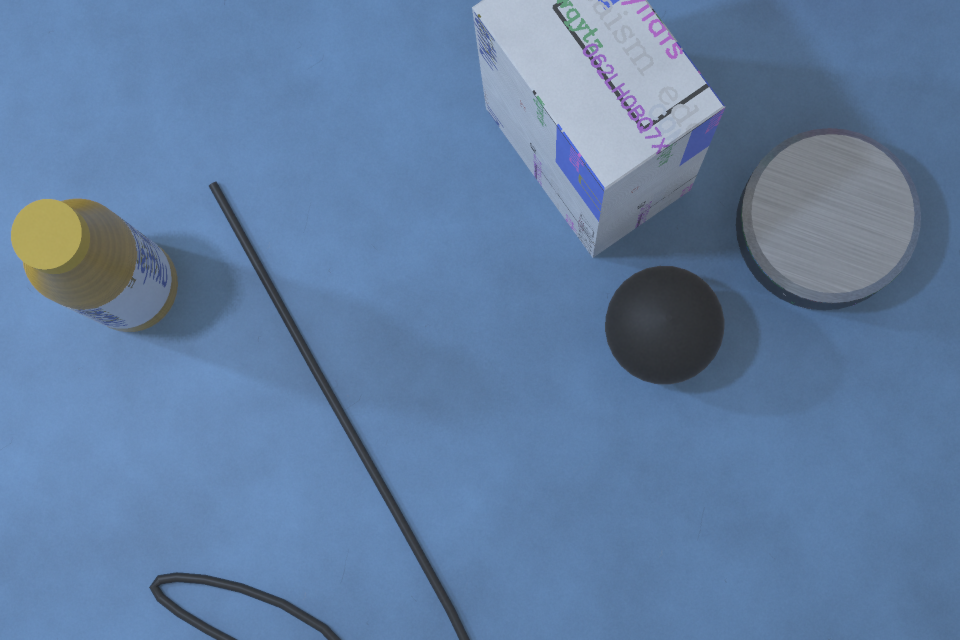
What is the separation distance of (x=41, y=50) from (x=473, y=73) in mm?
223

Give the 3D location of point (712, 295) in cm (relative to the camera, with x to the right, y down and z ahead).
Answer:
(10.9, -1.2, 77.8)

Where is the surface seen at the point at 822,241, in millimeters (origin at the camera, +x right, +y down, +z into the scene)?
(163, -37, 786)

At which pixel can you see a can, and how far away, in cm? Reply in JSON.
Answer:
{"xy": [828, 219], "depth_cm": 78.8}

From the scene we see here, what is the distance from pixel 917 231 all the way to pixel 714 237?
3.87 inches

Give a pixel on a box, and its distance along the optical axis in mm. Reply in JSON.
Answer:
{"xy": [596, 107], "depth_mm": 667}

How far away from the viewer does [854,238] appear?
786 mm

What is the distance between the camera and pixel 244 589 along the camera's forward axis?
0.806 meters

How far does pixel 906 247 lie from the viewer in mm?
784

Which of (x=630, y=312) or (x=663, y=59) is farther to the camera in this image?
(x=630, y=312)

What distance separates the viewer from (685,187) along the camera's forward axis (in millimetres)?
806

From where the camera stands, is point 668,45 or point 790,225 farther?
point 790,225

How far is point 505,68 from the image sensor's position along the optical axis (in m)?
0.696

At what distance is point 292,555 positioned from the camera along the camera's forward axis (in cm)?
81.2

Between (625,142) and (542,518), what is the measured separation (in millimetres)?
224

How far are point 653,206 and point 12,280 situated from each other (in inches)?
12.74

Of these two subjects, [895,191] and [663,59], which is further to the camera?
[895,191]

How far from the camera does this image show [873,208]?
2.583 ft

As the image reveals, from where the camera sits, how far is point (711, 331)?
77.1 cm
